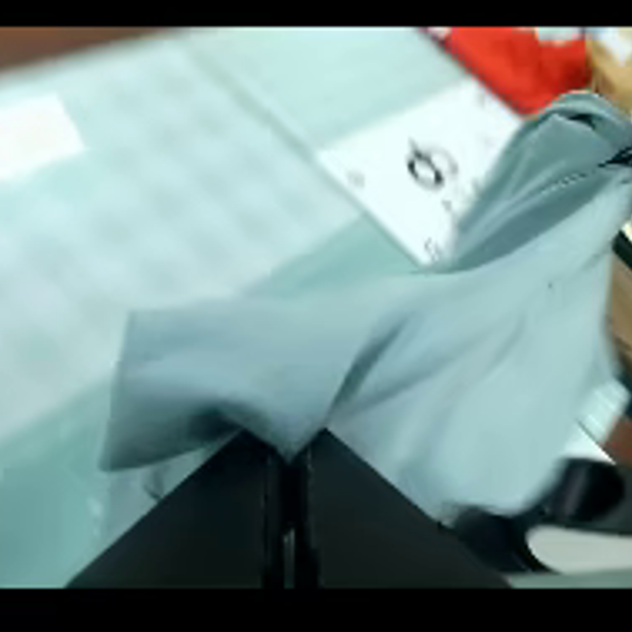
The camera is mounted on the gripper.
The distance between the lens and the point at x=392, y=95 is 1233 millimetres.
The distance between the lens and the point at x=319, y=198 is 1009 millimetres.
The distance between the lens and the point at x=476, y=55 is 1433 millimetres.
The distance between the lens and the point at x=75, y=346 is 722 millimetres.
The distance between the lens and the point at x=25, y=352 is 694 millimetres.
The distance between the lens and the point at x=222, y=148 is 978 millimetres.
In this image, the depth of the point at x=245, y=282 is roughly 868 millimetres.
